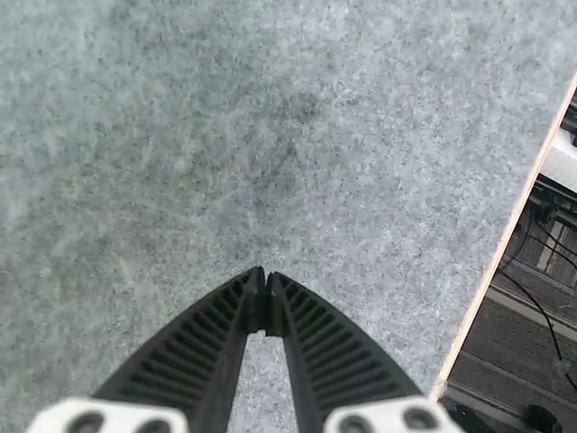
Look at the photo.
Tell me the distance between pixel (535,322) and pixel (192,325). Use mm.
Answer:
932 millimeters
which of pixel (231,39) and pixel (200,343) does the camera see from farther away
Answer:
Pixel (231,39)
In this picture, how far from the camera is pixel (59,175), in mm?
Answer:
154 millimeters
